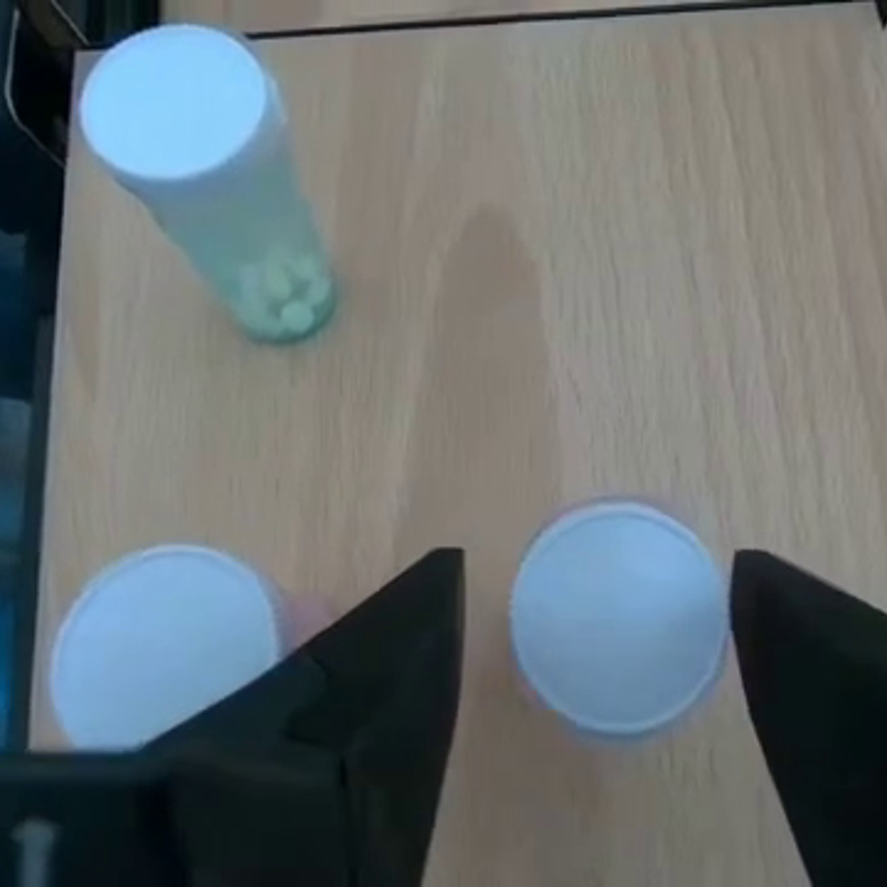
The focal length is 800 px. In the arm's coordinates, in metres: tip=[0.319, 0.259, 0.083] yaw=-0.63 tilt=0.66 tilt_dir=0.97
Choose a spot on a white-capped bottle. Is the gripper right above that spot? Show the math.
White-capped bottle: pixel (617, 614)
Where the gripper would land: (611, 576)
Offset right in the picture ≈ -0.002 m
Offset up in the picture ≈ -0.006 m
Picture right, in the arm's axes = (cos(yaw), sin(yaw)) = (cos(-0.63), sin(-0.63)) = (0.808, -0.589)
Picture up, in the arm's axes = (-sin(yaw), cos(yaw)) = (0.589, 0.808)
Move = offset right * picture right + offset up * picture up = -0.002 * (0.808, -0.589) + (-0.006) * (0.589, 0.808) = (-0.005, -0.004) m
Target = tip + move = (0.319, 0.259) + (-0.005, -0.004) = (0.314, 0.255) m
Length of the move = sqrt((-0.005)^2 + (-0.004)^2) = 0.006 m
Lined up (within 0.02 m)? 0.006 < 0.02, so yes
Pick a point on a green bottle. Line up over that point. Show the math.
Green bottle: pixel (213, 168)
Where the gripper would land: (611, 576)
Offset right in the picture ≈ -0.055 m
Offset up in the picture ≈ 0.054 m
Picture right, in the arm's axes = (cos(yaw), sin(yaw)) = (cos(-0.63), sin(-0.63)) = (0.808, -0.589)
Picture up, in the arm's axes = (-sin(yaw), cos(yaw)) = (0.589, 0.808)
Move = offset right * picture right + offset up * picture up = -0.055 * (0.808, -0.589) + 0.054 * (0.589, 0.808) = (-0.013, 0.076) m
Target = tip + move = (0.319, 0.259) + (-0.013, 0.076) = (0.306, 0.335) m
Length of the move = sqrt((-0.013)^2 + 0.076^2) = 0.077 m
Lined up before moving (within 0.02 m)? 0.077 >= 0.02, so no
